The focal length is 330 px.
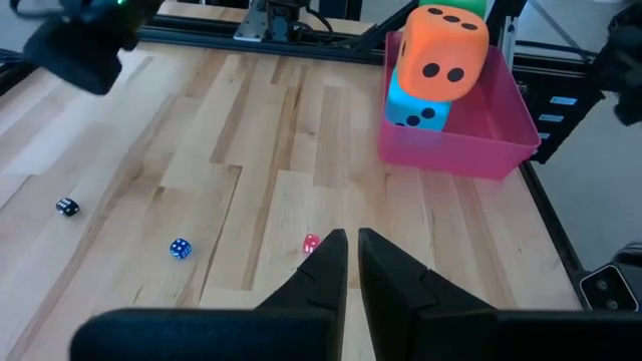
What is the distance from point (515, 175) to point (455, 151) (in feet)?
0.353

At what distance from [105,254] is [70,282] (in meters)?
0.034

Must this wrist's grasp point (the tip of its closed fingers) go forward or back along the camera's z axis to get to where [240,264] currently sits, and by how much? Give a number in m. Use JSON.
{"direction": "forward", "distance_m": 0.206}

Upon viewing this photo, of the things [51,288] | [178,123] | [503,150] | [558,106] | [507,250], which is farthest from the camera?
[558,106]

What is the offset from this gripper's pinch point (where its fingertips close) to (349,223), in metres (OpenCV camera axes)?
(0.018, 0.025, 0.248)

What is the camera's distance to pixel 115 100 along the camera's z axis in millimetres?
464

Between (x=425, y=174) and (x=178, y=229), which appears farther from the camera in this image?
(x=425, y=174)

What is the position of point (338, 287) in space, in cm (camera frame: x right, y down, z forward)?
(0.3, 2.1, 6.6)

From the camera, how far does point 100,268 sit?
0.301 m

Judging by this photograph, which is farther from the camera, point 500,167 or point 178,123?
point 178,123

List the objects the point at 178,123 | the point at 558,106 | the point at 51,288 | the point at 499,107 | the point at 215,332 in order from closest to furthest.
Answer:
the point at 215,332, the point at 51,288, the point at 178,123, the point at 499,107, the point at 558,106

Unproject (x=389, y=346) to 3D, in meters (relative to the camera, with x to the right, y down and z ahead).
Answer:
(0.015, 0.037, 0.074)

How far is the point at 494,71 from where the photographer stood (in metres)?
0.511

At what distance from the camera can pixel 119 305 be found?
281 millimetres

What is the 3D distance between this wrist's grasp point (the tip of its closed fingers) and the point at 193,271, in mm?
247

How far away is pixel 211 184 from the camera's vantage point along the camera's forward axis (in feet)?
1.240

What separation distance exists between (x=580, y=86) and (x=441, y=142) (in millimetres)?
413

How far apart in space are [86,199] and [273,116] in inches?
9.74

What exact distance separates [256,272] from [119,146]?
0.822 feet

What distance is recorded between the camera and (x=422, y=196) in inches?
15.42

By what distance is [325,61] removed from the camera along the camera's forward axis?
58.3 centimetres

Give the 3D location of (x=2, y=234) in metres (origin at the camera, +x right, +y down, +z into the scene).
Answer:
(-0.315, 0.050, 0.316)

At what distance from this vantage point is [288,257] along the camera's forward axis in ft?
1.063

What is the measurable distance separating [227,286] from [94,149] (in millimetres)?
258

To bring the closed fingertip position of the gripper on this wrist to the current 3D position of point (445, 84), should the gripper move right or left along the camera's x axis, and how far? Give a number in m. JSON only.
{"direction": "right", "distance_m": 0.123}

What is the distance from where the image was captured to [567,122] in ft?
2.088
